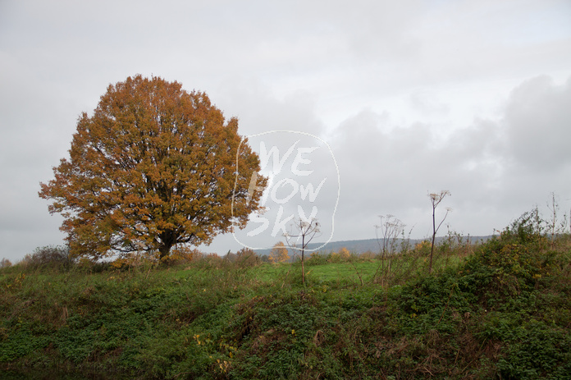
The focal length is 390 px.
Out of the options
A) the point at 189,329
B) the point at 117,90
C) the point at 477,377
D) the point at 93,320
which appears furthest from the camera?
the point at 117,90

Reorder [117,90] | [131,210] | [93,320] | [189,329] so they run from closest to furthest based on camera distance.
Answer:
[189,329]
[93,320]
[131,210]
[117,90]

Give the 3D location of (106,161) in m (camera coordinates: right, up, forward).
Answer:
(-8.64, 1.38, 18.58)

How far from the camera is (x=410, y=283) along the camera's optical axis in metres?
8.77

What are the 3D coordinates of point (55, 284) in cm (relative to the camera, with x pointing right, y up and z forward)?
(-825, -338, 1381)

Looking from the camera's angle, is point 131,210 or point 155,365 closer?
point 155,365

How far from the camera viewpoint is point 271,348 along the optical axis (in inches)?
323

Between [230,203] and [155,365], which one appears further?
[230,203]

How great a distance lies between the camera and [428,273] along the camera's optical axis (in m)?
9.16

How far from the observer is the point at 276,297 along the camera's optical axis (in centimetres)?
975

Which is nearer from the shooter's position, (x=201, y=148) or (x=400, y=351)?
(x=400, y=351)

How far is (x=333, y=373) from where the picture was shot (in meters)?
7.15

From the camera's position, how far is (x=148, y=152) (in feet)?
60.8

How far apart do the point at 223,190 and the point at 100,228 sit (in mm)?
5713

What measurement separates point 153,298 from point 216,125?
10358 mm

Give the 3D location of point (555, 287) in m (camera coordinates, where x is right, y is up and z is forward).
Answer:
(5.61, -2.03, 8.02)

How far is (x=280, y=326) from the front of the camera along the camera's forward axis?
8602 millimetres

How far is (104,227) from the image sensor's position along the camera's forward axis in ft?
55.6

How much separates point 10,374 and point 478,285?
11980 mm

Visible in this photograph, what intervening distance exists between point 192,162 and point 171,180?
4.25ft

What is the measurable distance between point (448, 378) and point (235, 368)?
412 cm

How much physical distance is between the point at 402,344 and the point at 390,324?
629mm

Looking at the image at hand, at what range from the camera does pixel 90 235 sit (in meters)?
16.9
